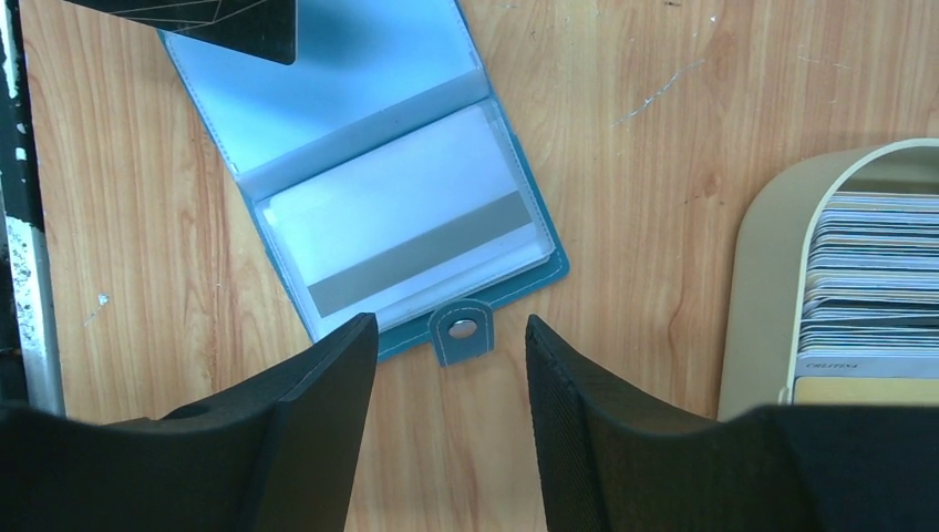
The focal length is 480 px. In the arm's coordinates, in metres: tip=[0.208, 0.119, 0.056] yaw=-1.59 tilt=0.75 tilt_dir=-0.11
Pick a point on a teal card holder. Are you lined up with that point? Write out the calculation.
Teal card holder: pixel (363, 135)
Spot straight below the gripper: (442, 308)
Error right in the image ~ -0.027 m
Error up in the image ~ 0.062 m
Image right, in the arm's axes = (cos(yaw), sin(yaw)) = (cos(-1.59), sin(-1.59)) = (-0.019, -1.000)
Image up, in the arm's axes = (-sin(yaw), cos(yaw)) = (1.000, -0.019)
Move = error right * image right + error up * image up = -0.027 * (-0.019, -1.000) + 0.062 * (1.000, -0.019) = (0.063, 0.026) m
New position = tip + move = (0.208, 0.119) + (0.063, 0.026) = (0.271, 0.145) m
Length of the move = sqrt(0.063**2 + 0.026**2) = 0.068 m
Lined up (within 0.02 m)? 0.068 >= 0.02, so no
